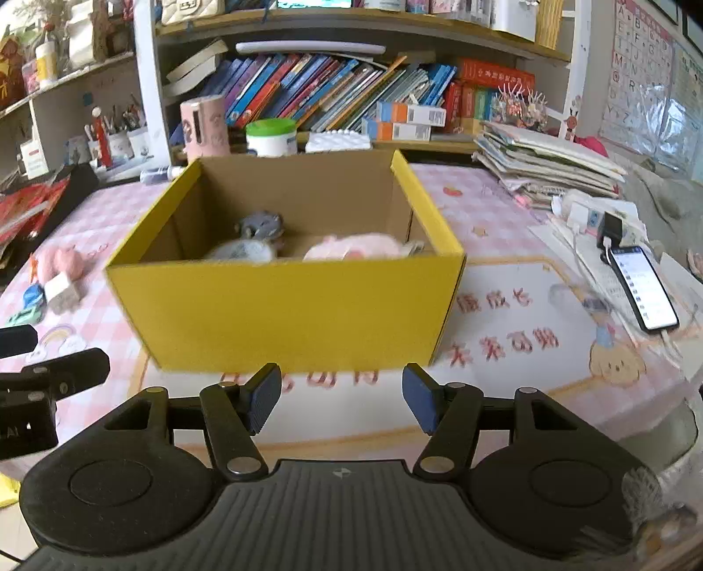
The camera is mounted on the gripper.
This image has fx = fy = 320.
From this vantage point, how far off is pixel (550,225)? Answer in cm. Roughly 47.0 cm.
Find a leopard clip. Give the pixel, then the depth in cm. I don't see any leopard clip in this image.
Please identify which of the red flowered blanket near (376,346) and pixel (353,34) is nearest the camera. I can't answer that: there isn't a red flowered blanket in the photo.
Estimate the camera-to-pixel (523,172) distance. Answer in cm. It's roughly 48.6 cm from the lens.
